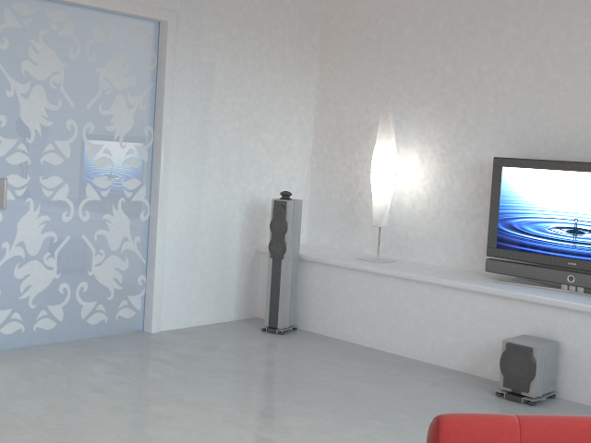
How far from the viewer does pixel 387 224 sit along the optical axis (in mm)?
6832

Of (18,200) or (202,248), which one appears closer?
(18,200)

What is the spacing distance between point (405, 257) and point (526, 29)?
211 centimetres

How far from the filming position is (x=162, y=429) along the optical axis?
14.4ft

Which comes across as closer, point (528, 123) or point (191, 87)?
point (528, 123)

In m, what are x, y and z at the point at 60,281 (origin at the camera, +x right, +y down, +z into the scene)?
(-1.73, 0.44, 6.03)

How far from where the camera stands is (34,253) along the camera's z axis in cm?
585

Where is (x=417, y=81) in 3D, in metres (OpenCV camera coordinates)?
(1.04, -1.18, 6.89)

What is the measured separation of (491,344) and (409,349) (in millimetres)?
713

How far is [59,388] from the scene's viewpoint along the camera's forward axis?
4.99 m

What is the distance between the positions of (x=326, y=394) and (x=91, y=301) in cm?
209

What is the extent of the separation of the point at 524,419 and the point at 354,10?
17.4 ft

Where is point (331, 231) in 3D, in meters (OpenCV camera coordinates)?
(0.33, 0.09, 7.59)

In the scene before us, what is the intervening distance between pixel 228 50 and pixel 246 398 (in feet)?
10.2

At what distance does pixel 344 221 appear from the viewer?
24.5 feet

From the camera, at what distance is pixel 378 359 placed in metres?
6.18

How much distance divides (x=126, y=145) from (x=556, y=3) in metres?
3.42

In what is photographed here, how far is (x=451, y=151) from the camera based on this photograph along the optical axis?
668 centimetres

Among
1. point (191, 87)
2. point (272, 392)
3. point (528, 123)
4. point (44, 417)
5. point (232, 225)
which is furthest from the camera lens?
point (232, 225)

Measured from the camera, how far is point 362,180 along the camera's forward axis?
7.33 metres

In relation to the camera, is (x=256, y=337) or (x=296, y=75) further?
(x=296, y=75)

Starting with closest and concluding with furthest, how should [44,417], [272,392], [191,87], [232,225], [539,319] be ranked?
[44,417], [272,392], [539,319], [191,87], [232,225]

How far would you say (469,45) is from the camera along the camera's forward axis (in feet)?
21.5
